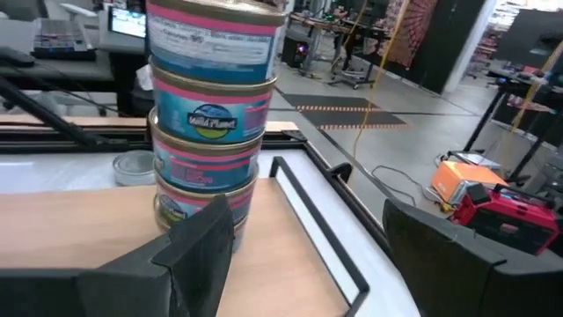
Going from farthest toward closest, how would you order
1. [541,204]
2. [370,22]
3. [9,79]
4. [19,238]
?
[370,22]
[541,204]
[9,79]
[19,238]

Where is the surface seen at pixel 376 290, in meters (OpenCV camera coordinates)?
(0.142, 0.206, 0.442)

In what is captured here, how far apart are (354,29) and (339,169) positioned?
4417mm

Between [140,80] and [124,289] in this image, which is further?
[140,80]

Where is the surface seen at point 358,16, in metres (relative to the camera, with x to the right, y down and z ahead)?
(1.108, -2.197, 4.326)

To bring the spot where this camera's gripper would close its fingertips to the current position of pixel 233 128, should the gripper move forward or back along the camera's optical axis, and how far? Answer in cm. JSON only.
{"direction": "forward", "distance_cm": 7.2}

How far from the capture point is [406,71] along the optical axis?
5.792 metres

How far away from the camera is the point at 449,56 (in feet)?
16.846

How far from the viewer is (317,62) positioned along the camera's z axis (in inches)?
209.71

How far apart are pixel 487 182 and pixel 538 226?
0.508m

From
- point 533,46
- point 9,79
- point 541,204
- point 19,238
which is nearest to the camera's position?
point 19,238

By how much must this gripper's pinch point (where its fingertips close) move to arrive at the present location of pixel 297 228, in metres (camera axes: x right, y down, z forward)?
(0.002, 0.058, 0.202)

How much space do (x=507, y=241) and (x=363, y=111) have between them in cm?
236.5

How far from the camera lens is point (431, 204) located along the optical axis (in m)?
2.229

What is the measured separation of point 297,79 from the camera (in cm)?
451.1

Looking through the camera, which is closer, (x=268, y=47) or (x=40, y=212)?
(x=268, y=47)

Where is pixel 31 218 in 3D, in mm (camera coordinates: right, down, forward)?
(-232, 54, 254)

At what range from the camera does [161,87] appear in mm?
170

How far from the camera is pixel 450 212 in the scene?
2.176 metres

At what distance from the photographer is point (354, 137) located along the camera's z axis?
3.048 meters

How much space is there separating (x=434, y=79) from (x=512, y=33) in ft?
10.118

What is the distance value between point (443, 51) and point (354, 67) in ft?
5.373

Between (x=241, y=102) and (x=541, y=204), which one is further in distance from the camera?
(x=541, y=204)

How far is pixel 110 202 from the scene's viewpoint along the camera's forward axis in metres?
0.289

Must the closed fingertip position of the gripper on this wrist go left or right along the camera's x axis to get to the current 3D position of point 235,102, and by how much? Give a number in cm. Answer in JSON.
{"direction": "left", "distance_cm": 4.2}

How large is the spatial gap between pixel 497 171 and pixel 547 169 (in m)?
0.414

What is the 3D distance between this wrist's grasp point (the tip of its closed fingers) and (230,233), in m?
0.033
